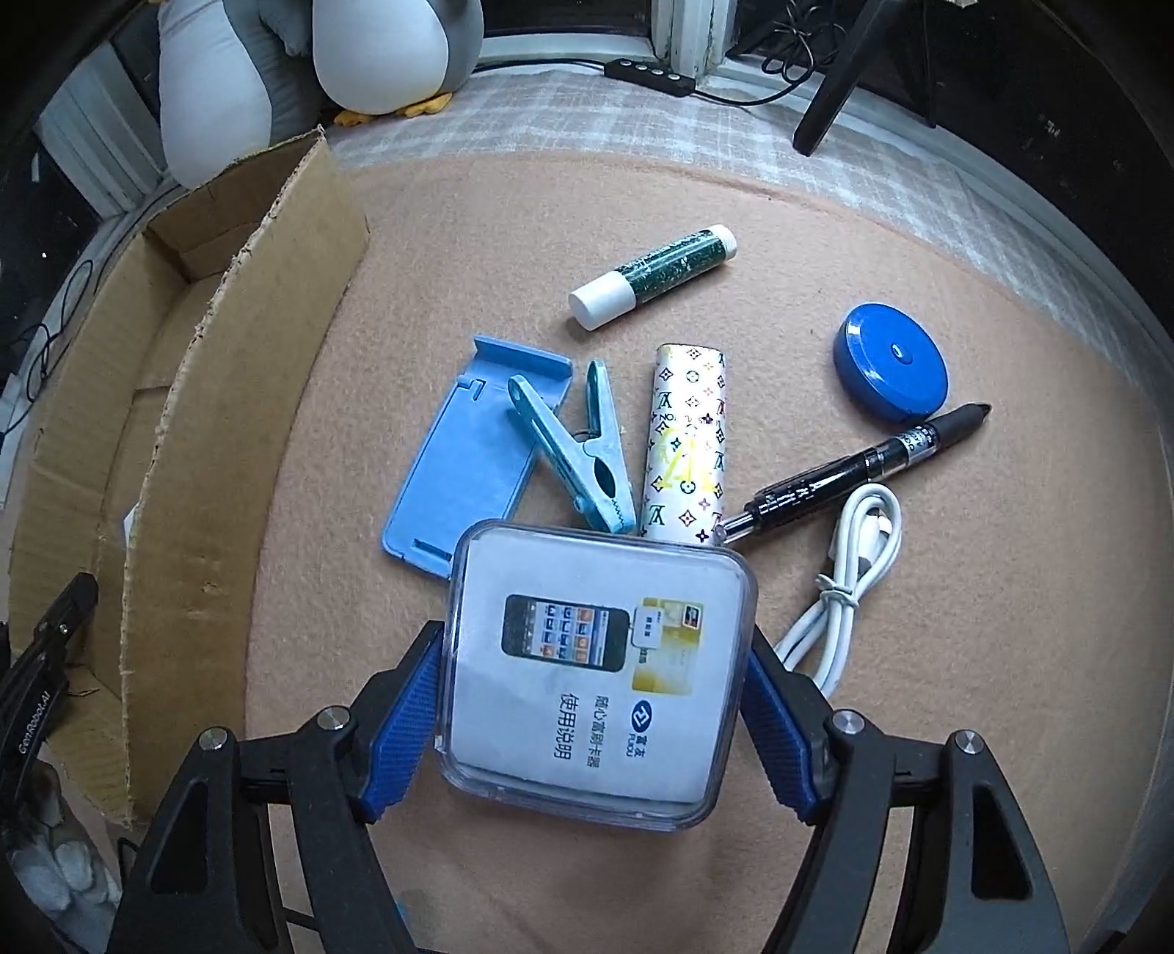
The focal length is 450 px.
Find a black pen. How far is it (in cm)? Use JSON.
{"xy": [858, 470], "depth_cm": 12.2}
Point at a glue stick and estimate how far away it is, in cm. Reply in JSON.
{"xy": [652, 275], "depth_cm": 14.2}
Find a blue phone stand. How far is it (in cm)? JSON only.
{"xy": [469, 456], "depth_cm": 13.7}
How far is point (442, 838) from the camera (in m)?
0.110
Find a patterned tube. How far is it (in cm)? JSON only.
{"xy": [686, 439], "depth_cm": 12.9}
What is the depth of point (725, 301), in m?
0.155
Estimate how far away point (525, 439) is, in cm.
13.7
